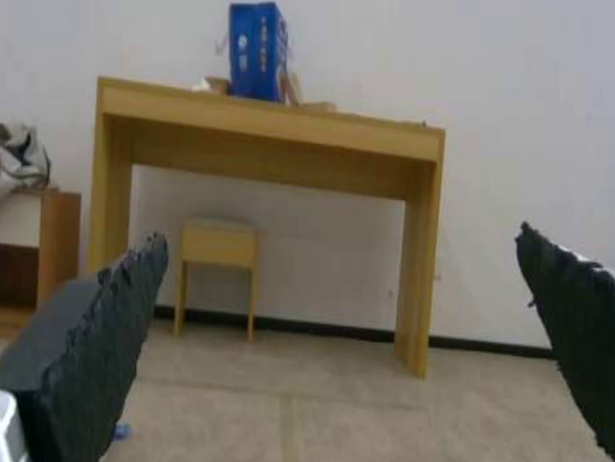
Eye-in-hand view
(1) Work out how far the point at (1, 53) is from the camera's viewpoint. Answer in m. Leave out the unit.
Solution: 2.11
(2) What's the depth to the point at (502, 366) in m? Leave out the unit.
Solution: 2.06
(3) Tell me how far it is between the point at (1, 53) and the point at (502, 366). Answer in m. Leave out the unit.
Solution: 2.68
